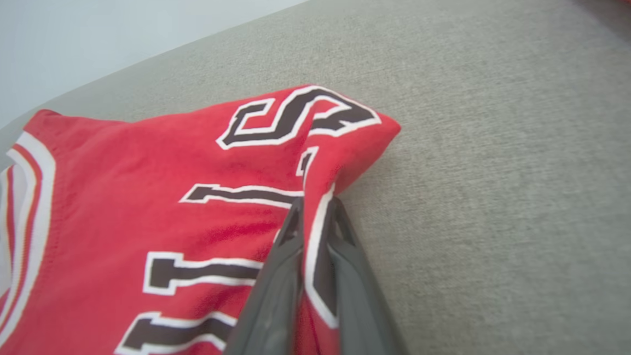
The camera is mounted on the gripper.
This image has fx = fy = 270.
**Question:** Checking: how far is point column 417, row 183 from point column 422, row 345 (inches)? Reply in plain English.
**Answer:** The distance is about 2.5 inches.

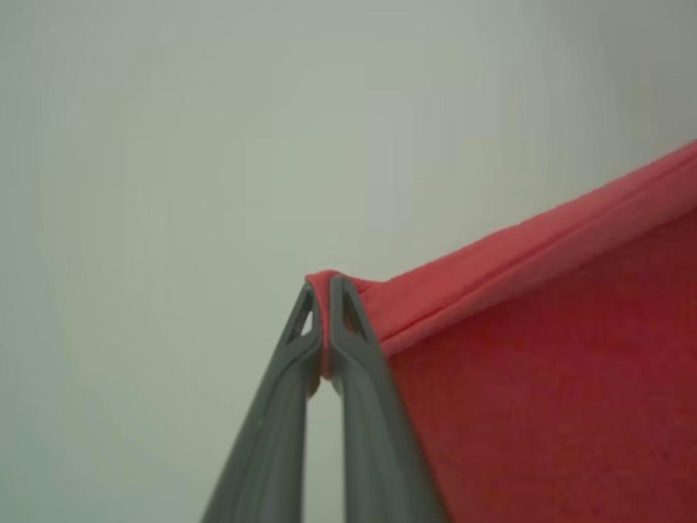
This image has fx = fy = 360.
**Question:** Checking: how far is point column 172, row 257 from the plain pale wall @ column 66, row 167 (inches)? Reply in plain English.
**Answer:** The distance is about 6.3 inches.

